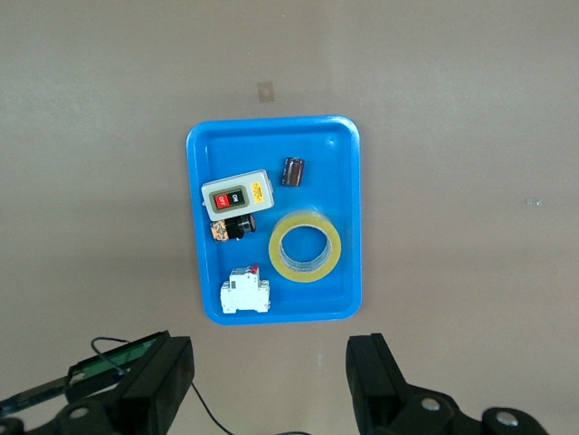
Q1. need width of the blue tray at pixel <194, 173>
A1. The blue tray at pixel <194, 173>: about 10.4 inches.

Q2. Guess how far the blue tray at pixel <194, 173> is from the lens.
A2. Maybe 21.1 inches.

